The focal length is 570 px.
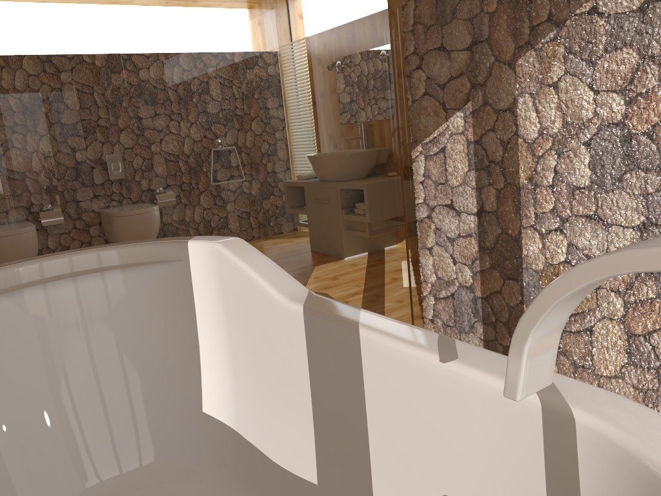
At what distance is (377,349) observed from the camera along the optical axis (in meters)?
1.02

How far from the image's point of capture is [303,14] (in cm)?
518

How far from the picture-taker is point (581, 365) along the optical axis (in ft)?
6.17

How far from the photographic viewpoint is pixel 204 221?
5.12m

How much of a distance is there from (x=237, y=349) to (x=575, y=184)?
1136mm

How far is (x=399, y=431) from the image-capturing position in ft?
3.27

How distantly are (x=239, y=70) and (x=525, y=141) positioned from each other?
12.4 feet

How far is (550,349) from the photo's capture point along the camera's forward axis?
32 centimetres

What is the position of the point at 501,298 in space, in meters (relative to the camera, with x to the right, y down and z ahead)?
(0.63, 0.18, 2.11)

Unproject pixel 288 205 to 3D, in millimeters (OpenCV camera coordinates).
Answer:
(-355, -355, 4806)

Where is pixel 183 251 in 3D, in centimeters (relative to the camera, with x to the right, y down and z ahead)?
(-42, 1, 163)

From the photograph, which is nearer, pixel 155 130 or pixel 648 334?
pixel 648 334

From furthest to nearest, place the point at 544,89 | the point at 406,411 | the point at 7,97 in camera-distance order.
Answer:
the point at 7,97, the point at 544,89, the point at 406,411

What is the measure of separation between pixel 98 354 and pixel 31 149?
10.7 feet

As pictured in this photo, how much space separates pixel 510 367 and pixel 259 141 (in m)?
5.19

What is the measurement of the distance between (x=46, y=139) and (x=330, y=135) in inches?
88.3

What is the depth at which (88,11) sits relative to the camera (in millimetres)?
4394

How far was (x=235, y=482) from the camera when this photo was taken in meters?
1.50

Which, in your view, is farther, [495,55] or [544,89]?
[495,55]

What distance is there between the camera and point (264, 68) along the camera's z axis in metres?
5.28

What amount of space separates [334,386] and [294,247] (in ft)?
12.4

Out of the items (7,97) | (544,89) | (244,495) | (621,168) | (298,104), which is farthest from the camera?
(298,104)

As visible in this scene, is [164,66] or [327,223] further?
[164,66]
